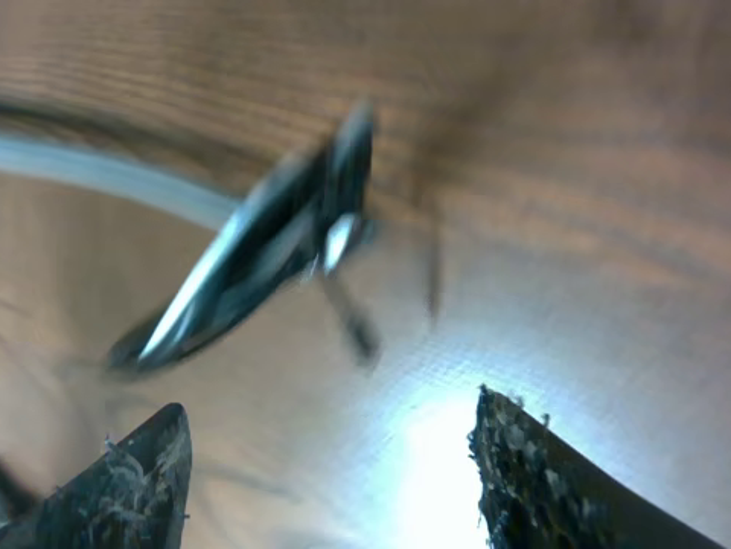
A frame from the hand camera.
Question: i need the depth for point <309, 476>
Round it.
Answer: roughly 30 centimeters

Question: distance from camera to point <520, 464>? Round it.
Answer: roughly 8 centimeters

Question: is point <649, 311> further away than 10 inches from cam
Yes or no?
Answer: no

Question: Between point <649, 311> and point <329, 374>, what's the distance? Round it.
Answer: roughly 16 centimeters

